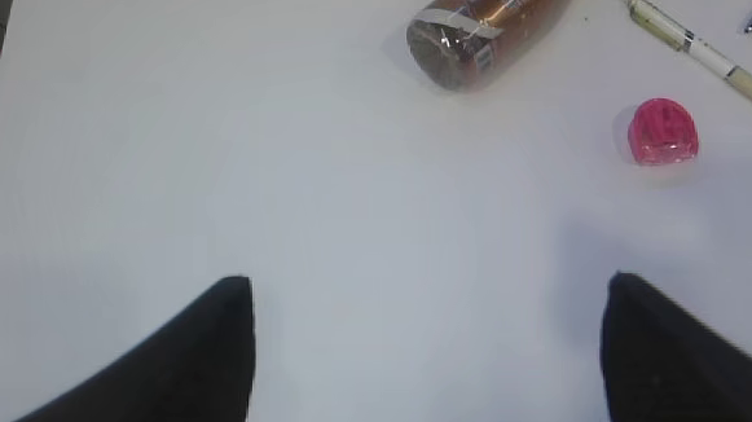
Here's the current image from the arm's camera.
Nudging the pen near (x=645, y=14) sideways with fingers on its right side in the camera's view: away from the gripper or toward the gripper?
=> toward the gripper
Suppose someone at the camera is told the pen near (x=645, y=14) is rightward of the bottle near (x=461, y=38). Were they told the truth?
=> yes
